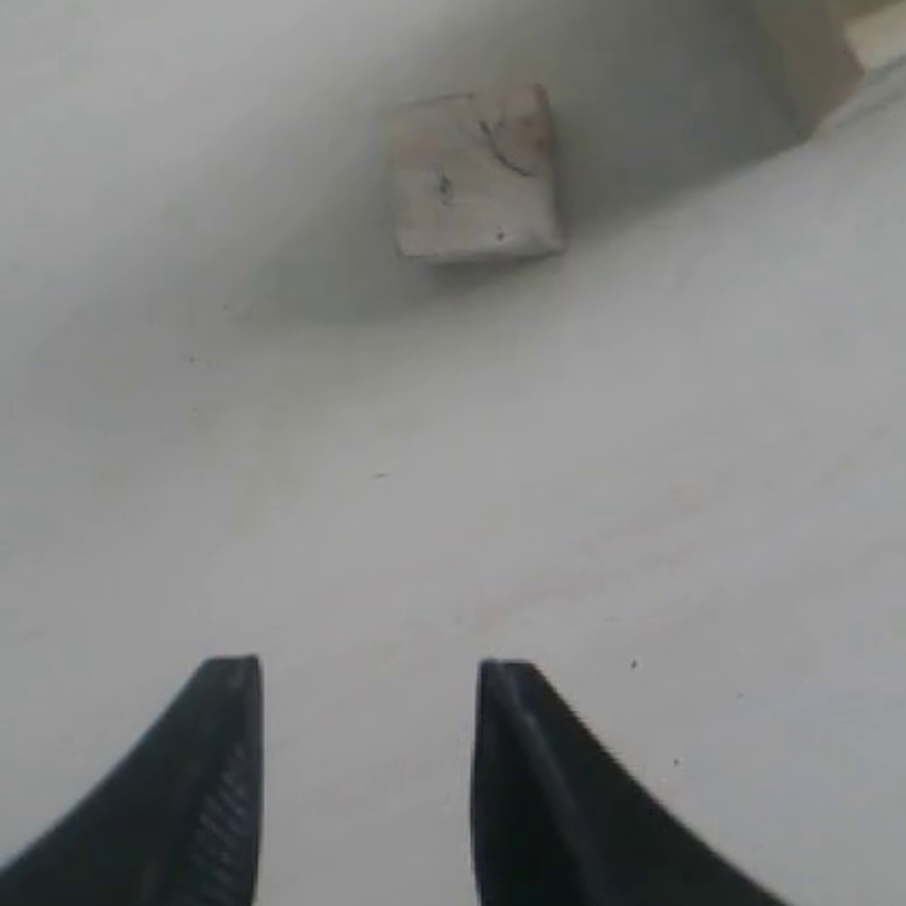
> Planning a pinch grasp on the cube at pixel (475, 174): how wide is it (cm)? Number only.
4.2
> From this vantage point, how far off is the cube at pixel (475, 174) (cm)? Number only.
26.7
